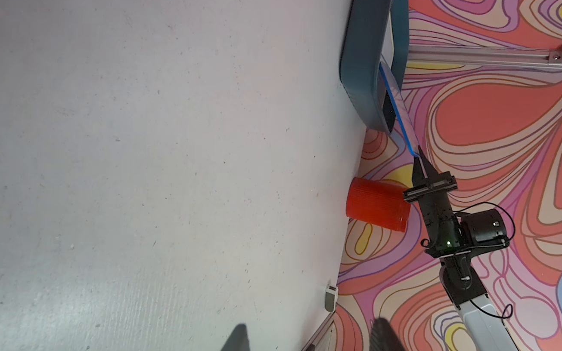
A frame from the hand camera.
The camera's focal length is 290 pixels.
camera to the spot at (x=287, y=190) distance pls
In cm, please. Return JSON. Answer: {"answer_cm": 40.7}
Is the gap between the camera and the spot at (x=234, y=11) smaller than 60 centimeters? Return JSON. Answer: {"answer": true}
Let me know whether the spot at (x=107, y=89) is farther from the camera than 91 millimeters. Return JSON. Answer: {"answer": true}
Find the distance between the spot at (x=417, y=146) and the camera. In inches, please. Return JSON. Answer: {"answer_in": 24.4}
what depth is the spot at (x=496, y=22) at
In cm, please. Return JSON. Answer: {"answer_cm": 61.9}
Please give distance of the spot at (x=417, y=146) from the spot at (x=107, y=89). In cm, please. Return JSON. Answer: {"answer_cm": 60.1}
